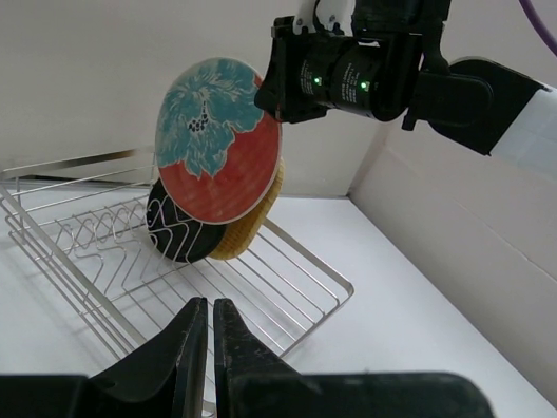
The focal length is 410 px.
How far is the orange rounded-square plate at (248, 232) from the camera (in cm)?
60.6
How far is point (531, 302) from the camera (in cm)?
76.6
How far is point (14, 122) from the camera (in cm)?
63.6
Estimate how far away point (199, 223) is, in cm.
60.7
